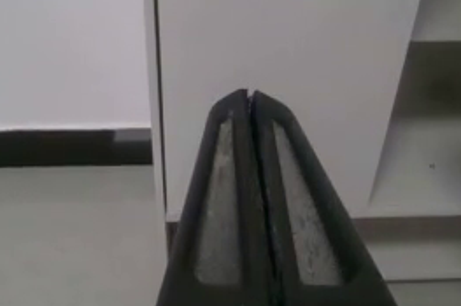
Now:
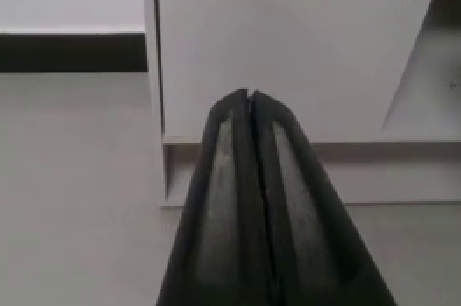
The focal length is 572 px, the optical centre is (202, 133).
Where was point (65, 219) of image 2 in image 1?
[73, 300]
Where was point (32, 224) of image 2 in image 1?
out of view
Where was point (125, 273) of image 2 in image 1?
out of view
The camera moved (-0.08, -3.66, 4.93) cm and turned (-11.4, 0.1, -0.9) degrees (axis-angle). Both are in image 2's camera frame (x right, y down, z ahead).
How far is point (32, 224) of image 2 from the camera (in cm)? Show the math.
Same point in image 1: out of view, so can't triangulate
Estimated depth ≈ 61.4 cm
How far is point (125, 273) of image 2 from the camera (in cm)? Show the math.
Same point in image 1: out of view, so can't triangulate
Estimated depth ≈ 58.4 cm
